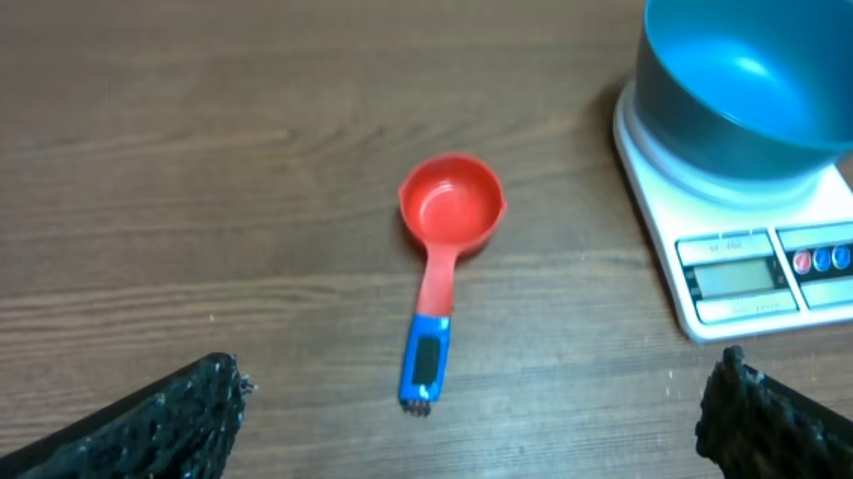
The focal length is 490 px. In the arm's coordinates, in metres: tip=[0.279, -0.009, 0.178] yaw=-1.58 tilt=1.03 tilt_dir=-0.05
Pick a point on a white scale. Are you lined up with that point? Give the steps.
White scale: pixel (775, 261)
Going straight down, the gripper lands at: (448, 471)
Gap right in the picture ≈ 0.204 m
Gap up in the picture ≈ 0.121 m
Picture right, in the arm's axes = (cos(yaw), sin(yaw)) = (cos(-1.58), sin(-1.58)) = (-0.009, -1.000)
Picture up, in the arm's axes = (-sin(yaw), cos(yaw)) = (1.000, -0.009)
Move = gap right × picture right + gap up × picture up = 0.204 × (-0.009, -1.000) + 0.121 × (1.000, -0.009) = (0.119, -0.205) m
New position = tip + move = (0.279, -0.009) + (0.119, -0.205) = (0.398, -0.214) m
Length of the move = √(0.119² + (-0.205)²) = 0.237 m
Lined up (within 0.02 m)? 0.237 ≥ 0.02, so no
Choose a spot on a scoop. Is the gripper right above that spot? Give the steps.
Scoop: pixel (451, 192)
Going straight down, the gripper lands at: (448, 471)
Gap right in the picture ≈ -0.007 m
Gap up in the picture ≈ 0.168 m
Picture right, in the arm's axes = (cos(yaw), sin(yaw)) = (cos(-1.58), sin(-1.58)) = (-0.009, -1.000)
Picture up, in the arm's axes = (-sin(yaw), cos(yaw)) = (1.000, -0.009)
Move = gap right × picture right + gap up × picture up = -0.007 × (-0.009, -1.000) + 0.168 × (1.000, -0.009) = (0.168, 0.005) m
New position = tip + move = (0.279, -0.009) + (0.168, 0.005) = (0.447, -0.004) m
Length of the move = √(0.168² + 0.005²) = 0.168 m
Lined up (within 0.02 m)? 0.168 ≥ 0.02, so no
